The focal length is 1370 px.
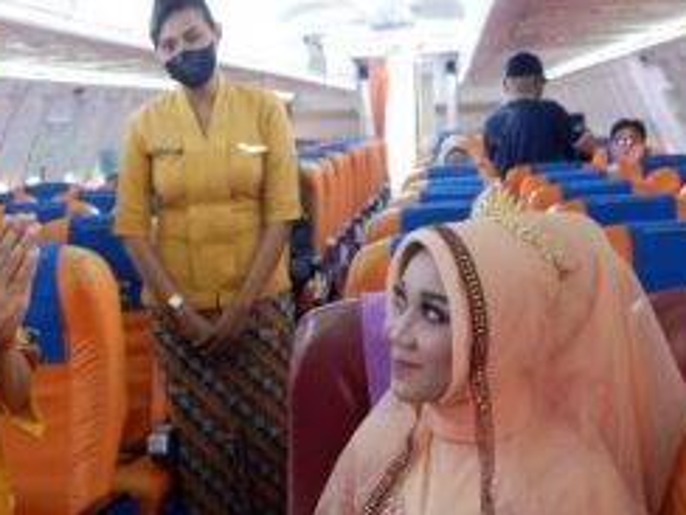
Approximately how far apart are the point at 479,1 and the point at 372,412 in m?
8.17

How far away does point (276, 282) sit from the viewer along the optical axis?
4.37m

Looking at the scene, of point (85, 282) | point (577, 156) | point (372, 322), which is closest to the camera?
point (372, 322)

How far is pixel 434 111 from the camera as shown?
27.9m

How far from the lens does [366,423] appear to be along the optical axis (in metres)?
2.33

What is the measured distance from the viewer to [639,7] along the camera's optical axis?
31.9 ft

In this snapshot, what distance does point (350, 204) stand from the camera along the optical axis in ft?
41.0

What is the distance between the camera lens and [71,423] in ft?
11.7

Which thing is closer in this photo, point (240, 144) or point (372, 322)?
point (372, 322)

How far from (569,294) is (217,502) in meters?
2.40

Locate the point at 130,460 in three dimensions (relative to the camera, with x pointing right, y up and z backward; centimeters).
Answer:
(-72, -69, -461)

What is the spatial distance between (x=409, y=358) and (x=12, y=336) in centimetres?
65

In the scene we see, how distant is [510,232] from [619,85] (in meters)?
19.2

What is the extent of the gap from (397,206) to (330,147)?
9750mm

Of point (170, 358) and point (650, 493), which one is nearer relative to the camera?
point (650, 493)

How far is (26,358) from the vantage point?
2.35 meters

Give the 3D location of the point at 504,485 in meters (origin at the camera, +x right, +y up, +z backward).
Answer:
(0.25, -0.35, -2.10)

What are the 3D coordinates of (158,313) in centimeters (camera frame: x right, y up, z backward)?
(-58, -18, -429)

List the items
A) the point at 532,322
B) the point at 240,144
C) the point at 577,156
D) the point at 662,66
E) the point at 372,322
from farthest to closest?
1. the point at 662,66
2. the point at 577,156
3. the point at 240,144
4. the point at 372,322
5. the point at 532,322

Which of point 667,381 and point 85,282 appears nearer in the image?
point 667,381

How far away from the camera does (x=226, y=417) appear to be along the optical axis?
4299mm

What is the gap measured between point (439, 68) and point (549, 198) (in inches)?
875

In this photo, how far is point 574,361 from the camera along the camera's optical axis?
215 cm
